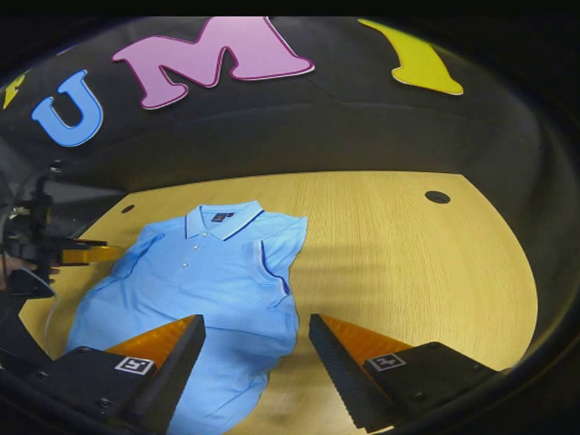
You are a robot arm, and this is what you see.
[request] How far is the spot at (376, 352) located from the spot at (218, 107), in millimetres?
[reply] distance from the spot at (376, 352) to the spot at (218, 107) is roughly 499 mm
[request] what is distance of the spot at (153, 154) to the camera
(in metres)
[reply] The camera is separated from the spot at (153, 154) by 0.481 m.
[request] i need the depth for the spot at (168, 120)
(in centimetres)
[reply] The spot at (168, 120) lies at roughly 38.5 cm from the camera.
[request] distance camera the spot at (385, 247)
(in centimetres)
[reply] From where the picture was taken, the spot at (385, 247) is about 31.8 cm away.
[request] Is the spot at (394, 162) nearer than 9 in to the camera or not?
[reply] no
